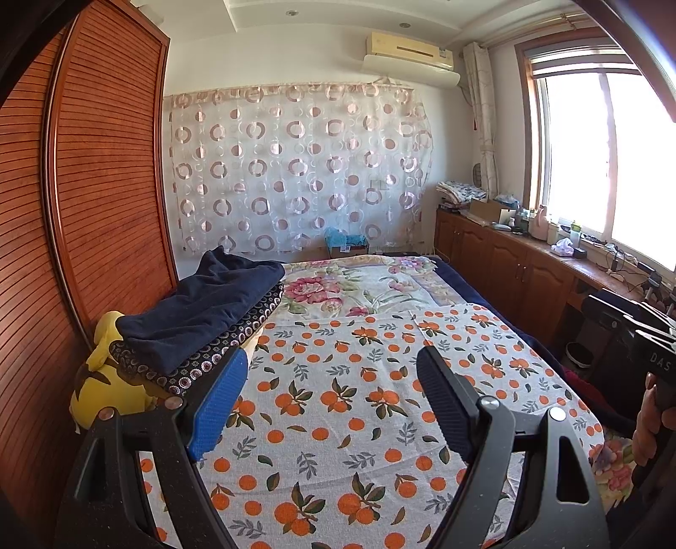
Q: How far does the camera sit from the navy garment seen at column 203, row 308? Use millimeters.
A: 350 millimeters
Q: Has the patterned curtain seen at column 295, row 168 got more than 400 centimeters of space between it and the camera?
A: Nope
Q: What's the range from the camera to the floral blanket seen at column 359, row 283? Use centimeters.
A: 125.2 centimeters
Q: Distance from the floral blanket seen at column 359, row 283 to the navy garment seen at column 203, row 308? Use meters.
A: 0.959 meters
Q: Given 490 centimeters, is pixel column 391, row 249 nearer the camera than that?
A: Yep
